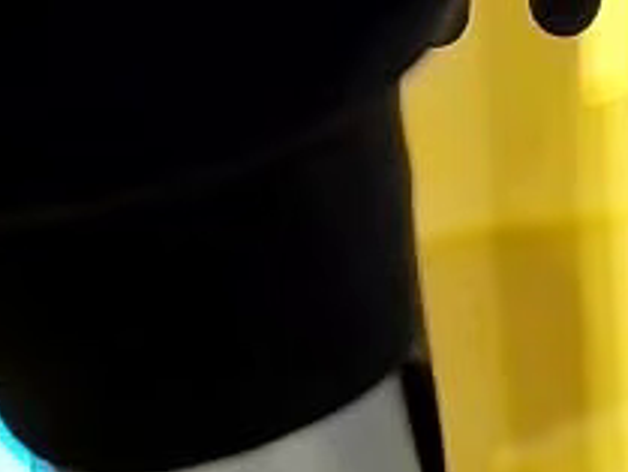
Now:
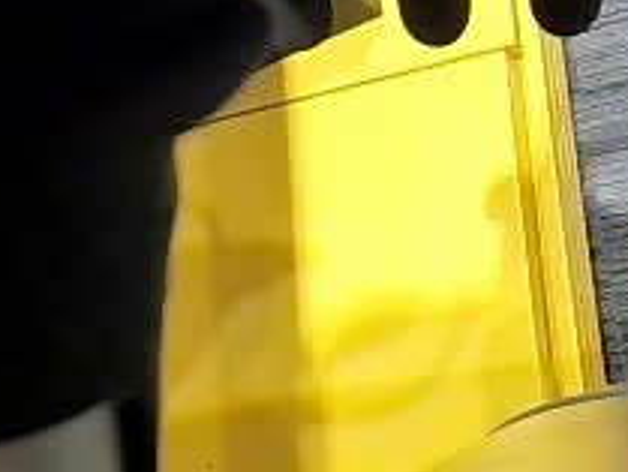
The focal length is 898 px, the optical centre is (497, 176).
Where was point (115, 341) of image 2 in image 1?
on the gripper
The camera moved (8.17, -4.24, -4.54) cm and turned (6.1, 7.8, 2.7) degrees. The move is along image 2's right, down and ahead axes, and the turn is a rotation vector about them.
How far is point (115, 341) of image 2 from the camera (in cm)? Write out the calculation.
Same point in image 1: it moves with the camera, so can't triangulate
Estimated depth ≈ 6.1 cm
